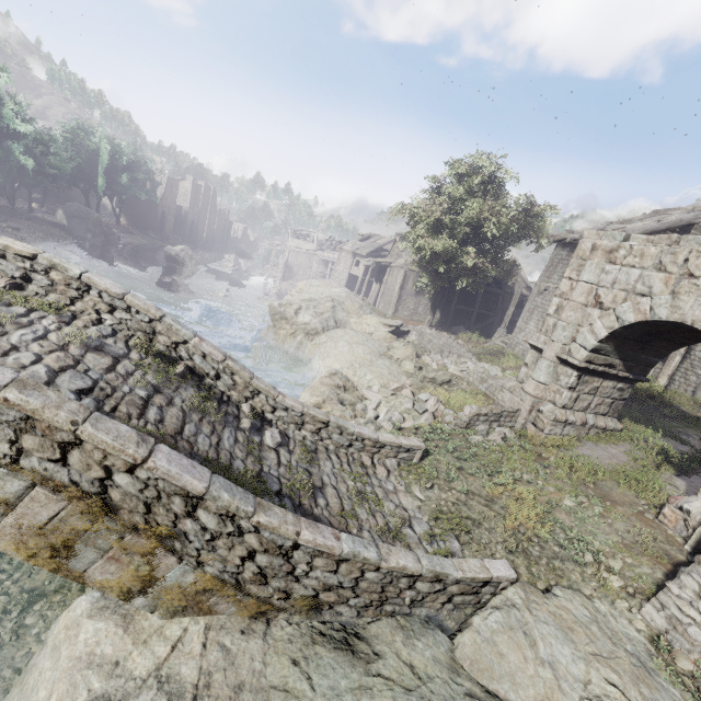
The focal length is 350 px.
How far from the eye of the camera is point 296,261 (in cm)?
6222

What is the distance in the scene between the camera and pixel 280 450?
733 cm

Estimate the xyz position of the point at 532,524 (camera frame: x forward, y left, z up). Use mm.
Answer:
(7527, -3917, -3728)

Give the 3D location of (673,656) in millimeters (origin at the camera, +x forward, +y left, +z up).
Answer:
(5395, -4965, -4712)

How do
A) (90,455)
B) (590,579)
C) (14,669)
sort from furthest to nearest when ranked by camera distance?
(590,579), (14,669), (90,455)

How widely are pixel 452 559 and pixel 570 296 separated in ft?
28.4

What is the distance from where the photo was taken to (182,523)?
4230 millimetres

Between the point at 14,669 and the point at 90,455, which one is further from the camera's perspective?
the point at 14,669

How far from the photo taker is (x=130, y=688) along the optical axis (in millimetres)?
3852

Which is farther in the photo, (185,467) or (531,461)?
(531,461)

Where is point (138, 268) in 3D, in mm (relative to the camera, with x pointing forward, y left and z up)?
(36625, 22147, 8527)

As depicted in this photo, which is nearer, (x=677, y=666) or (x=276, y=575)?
(x=276, y=575)

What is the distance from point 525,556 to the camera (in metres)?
6.99

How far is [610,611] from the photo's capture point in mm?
6020

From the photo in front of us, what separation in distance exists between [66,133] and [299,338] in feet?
146

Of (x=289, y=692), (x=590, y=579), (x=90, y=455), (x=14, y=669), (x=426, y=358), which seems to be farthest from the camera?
(x=426, y=358)

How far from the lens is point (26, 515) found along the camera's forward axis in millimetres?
3707

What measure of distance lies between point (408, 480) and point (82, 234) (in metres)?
44.0

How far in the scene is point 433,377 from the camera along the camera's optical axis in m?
14.5

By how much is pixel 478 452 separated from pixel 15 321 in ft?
33.9

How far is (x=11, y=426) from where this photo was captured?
342cm

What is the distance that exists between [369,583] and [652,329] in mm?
9579

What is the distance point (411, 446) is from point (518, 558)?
3.31 m
